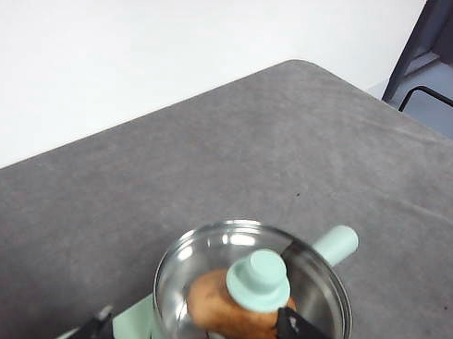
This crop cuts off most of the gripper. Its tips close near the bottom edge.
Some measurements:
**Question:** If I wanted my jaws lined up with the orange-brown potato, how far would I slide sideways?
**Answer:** 0.5 inches right

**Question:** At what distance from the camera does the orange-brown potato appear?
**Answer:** 13.2 inches

